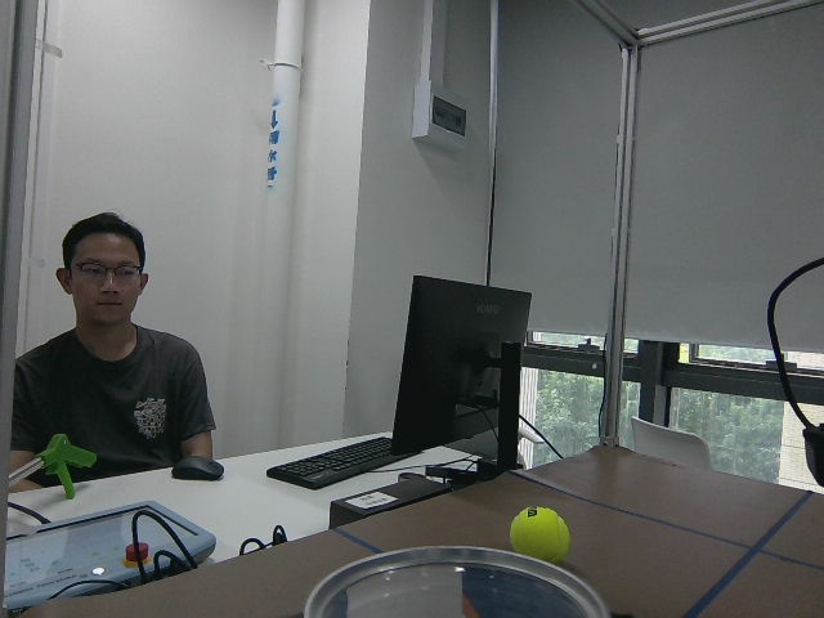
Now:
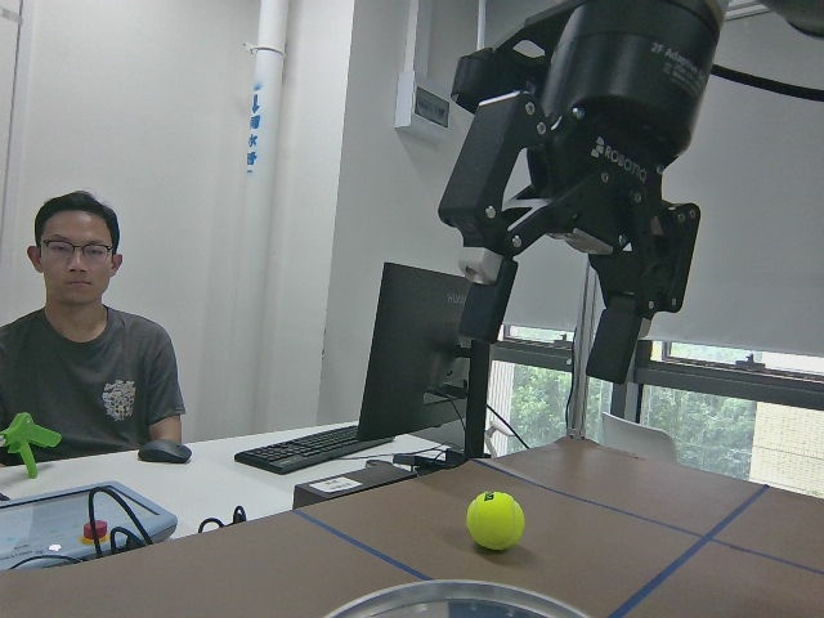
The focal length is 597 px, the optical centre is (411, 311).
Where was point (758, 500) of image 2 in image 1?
[803, 507]
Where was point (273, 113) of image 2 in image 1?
[292, 129]
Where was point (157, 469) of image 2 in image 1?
[191, 487]
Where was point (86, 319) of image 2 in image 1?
[117, 339]
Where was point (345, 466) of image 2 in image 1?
[378, 480]
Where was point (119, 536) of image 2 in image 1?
[162, 559]
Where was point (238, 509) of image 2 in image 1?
[278, 528]
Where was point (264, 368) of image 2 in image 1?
[289, 381]
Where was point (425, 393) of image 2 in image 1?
[457, 404]
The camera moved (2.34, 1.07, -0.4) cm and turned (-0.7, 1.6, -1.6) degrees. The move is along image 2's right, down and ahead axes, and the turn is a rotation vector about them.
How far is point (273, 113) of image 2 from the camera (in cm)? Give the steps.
In image 1: (292, 129)
Lens distortion: small
Corrected for the turn = (292, 129) rotated by (0.7, -1.6, 1.6) degrees = (279, 116)
Parallax in x = 279 - 273 = 6 px, too small to triangulate
Depth by eye ≈ 247.9 cm
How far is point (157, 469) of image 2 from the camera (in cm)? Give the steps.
In image 1: (191, 487)
Lens distortion: small
Corrected for the turn = (191, 487) rotated by (0.7, -1.6, 1.6) degrees = (168, 474)
Parallax in x = 168 - 157 = 11 px
Pixels from centre = 168 - 411 = -243 px
Depth = (focal length · move right - pixels from centre · move ahead) / parallax = (597 · 2.34 - (-243) · (-0.4)) / 11 = (1396.98 - 97.2) / 11 = 1299.78 / 11 = 118.2 cm
